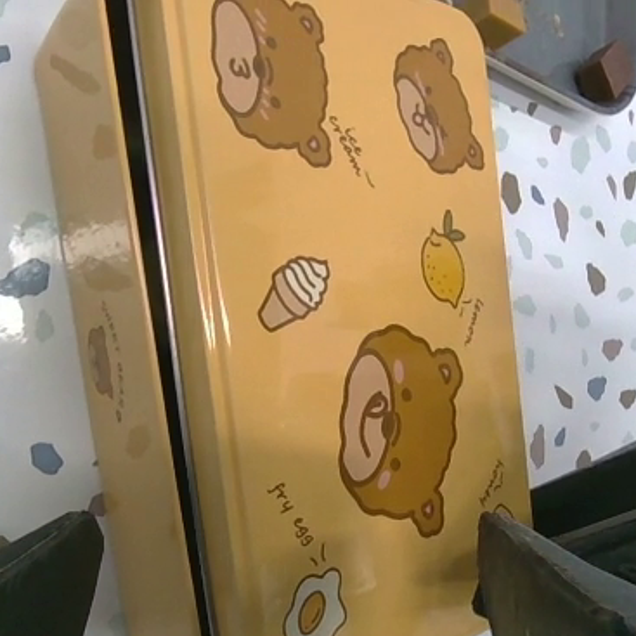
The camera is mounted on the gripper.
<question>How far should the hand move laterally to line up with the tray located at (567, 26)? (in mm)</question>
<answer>Right: 132 mm.</answer>
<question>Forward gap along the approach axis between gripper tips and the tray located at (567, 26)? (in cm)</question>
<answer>28.5 cm.</answer>
